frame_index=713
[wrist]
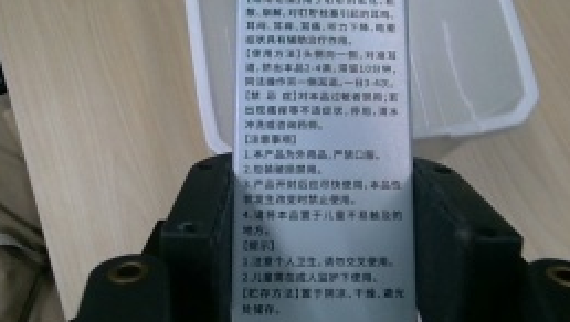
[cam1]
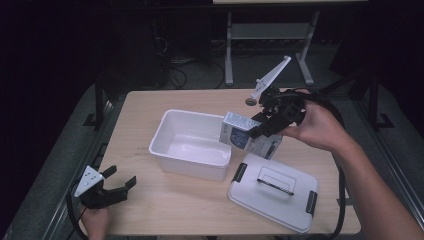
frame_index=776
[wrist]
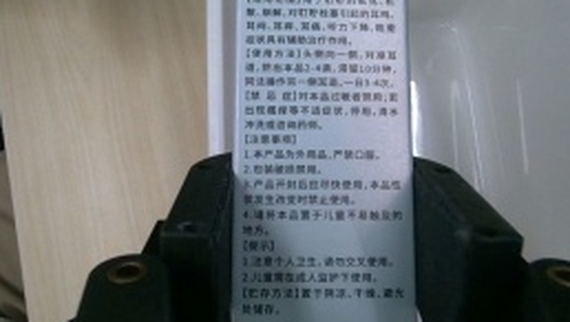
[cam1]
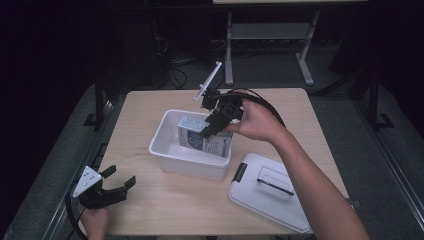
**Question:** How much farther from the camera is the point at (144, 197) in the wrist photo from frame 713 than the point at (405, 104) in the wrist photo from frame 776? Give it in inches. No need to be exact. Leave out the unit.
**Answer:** 11

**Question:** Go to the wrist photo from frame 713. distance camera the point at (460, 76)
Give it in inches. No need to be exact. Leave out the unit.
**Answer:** 15

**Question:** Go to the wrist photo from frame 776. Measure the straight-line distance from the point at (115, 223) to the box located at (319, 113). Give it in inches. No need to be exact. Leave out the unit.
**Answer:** 11

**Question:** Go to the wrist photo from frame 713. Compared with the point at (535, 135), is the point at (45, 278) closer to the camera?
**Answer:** Nope.

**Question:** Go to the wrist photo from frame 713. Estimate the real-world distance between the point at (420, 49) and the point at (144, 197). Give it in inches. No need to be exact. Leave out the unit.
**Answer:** 10

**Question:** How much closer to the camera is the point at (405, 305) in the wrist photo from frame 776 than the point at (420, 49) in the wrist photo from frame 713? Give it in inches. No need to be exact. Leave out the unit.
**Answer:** 12

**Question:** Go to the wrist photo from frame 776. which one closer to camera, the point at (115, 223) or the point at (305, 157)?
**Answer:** point at (305, 157)

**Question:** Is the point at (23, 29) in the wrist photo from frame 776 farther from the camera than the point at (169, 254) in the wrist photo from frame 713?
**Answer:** Yep.

